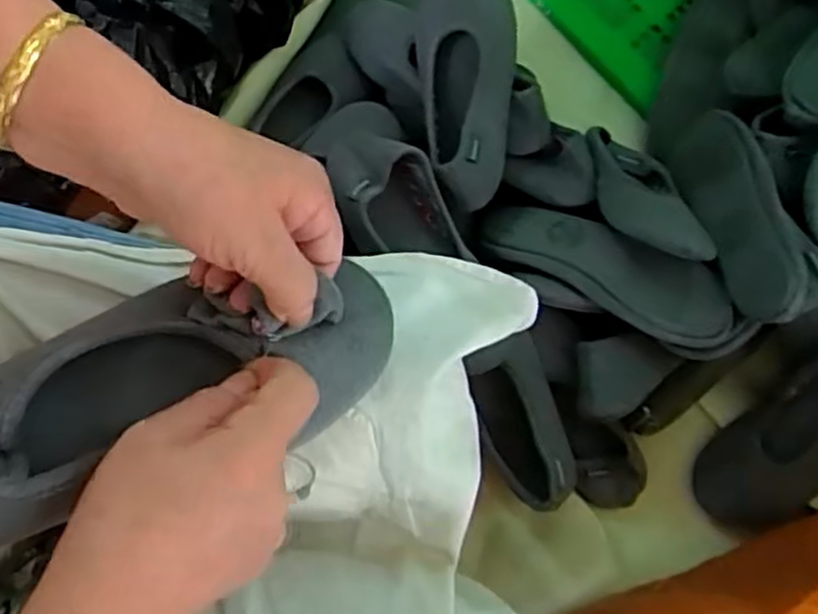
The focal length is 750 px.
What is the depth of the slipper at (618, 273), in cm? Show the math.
Edges: (496, 207), (746, 341)
Physical size across the line of sight ≈ 26.8 cm
Size in pixels = √((746 - 496)² + (341 - 207)²) = 284 px
Distance from the camera = focal length · physical size / size in pixels = 750 · 26.8 / 284 = 70.8 cm
